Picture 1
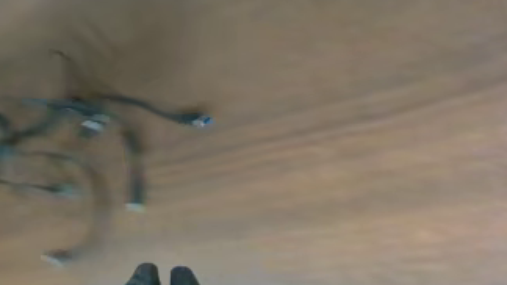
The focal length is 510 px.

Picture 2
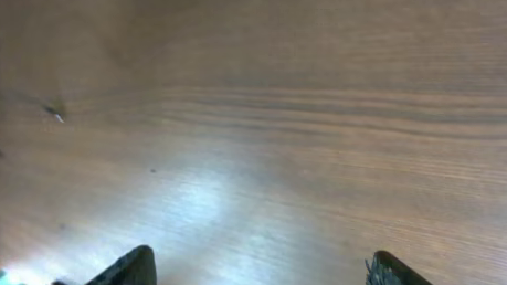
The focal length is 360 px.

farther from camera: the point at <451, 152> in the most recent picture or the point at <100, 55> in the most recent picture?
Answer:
The point at <100, 55> in the most recent picture
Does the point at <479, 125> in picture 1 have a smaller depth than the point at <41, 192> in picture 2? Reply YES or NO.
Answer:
YES
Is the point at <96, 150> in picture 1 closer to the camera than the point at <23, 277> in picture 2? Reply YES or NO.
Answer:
YES
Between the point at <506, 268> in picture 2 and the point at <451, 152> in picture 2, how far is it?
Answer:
8.4 centimetres
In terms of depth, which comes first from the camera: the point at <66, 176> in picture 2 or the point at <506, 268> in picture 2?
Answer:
The point at <506, 268> in picture 2
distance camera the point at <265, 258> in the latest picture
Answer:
36.0 centimetres
